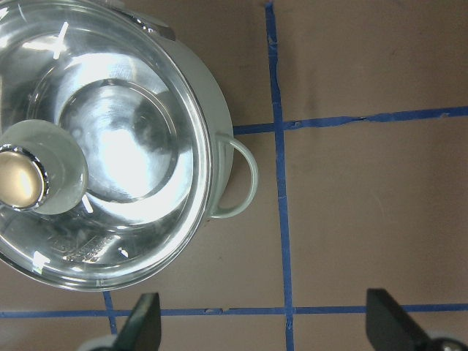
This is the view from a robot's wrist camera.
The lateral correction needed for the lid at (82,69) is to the left.
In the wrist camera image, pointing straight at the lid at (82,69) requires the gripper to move up.
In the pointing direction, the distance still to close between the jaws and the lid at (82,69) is 17.5cm.
